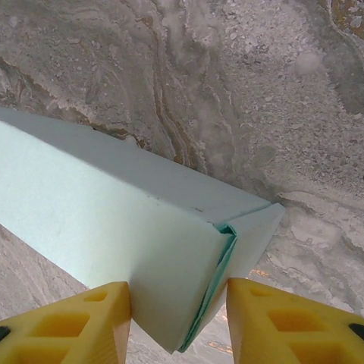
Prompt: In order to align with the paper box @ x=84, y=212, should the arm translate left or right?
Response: left

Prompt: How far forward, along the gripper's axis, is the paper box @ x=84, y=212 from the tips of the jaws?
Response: 1.9 cm

